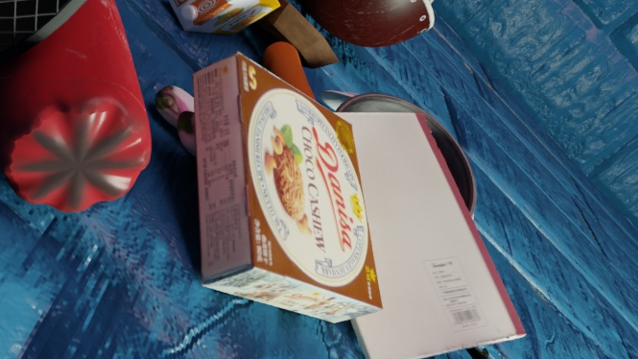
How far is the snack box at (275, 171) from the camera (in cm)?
58.0
